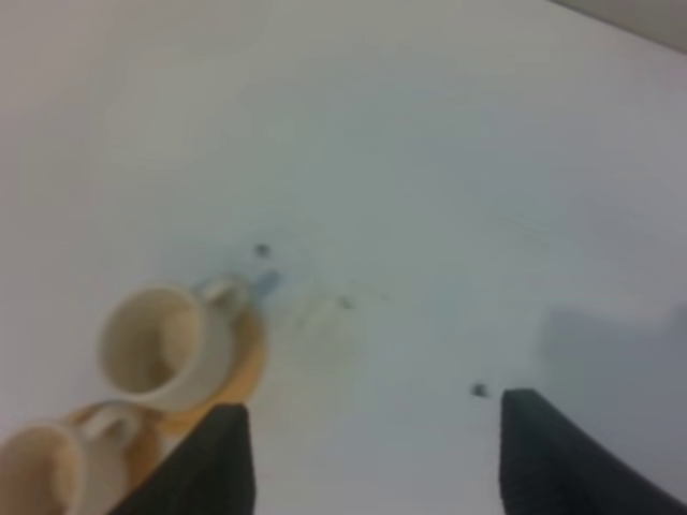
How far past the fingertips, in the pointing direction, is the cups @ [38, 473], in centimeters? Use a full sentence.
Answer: Moving straight along its axis, the tool tip reaches the level of the cups @ [38, 473] after 13.1cm.
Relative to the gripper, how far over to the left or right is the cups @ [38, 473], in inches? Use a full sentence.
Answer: Measured sideways from the fingers, the position of the cups @ [38, 473] is 5.1in left.
